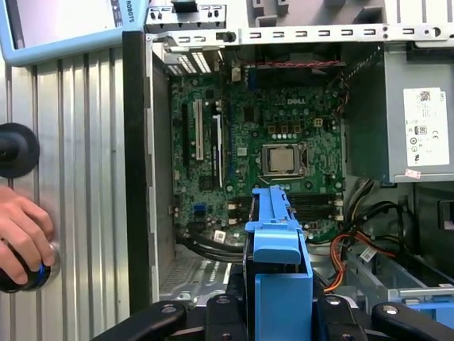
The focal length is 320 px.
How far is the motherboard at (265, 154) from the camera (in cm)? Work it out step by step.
Actual span ~ 24.3 cm
Edge pixels: (173, 157), (341, 152)
Span in the image = sqrt((341 - 173)**2 + (157 - 152)**2) = 168 px
Distance = focal length * actual span / span in the image = 320 * 24.3 / 168 = 46.3 cm
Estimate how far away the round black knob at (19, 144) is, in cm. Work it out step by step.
Actual span ~ 7.9 cm
Edge pixels: (19, 124), (19, 176)
Span in the image = 176 - 124 = 52 px
Distance = focal length * actual span / span in the image = 320 * 7.9 / 52 = 48.6 cm
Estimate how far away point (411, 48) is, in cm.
30.8
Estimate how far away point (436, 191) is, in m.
0.40
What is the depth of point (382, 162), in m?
0.33
